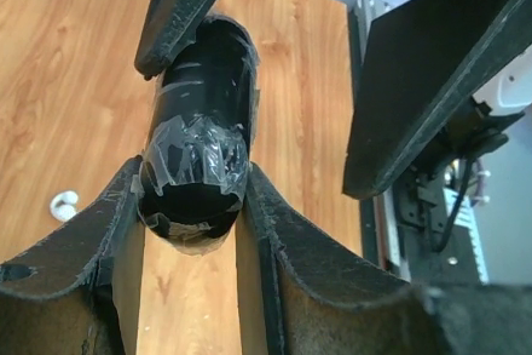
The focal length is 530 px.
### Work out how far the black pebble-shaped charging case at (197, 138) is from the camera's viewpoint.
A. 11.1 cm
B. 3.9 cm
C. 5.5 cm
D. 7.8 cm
A.

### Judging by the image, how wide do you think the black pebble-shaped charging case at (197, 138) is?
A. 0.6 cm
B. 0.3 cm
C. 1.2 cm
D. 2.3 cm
D.

